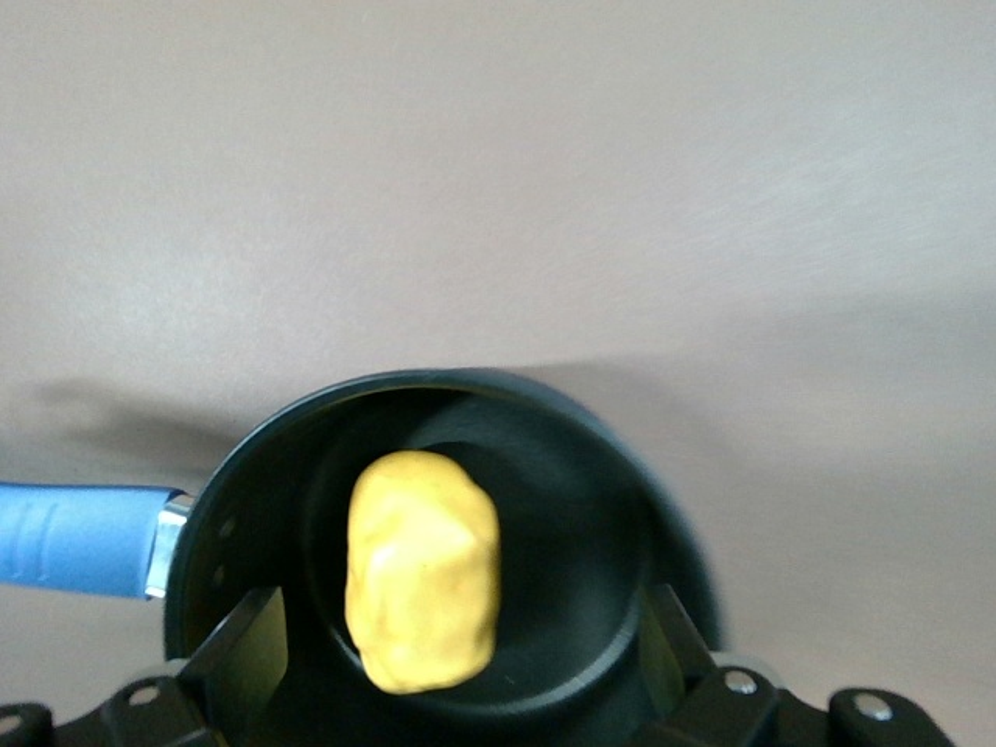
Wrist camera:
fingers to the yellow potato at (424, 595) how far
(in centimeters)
3.1 cm.
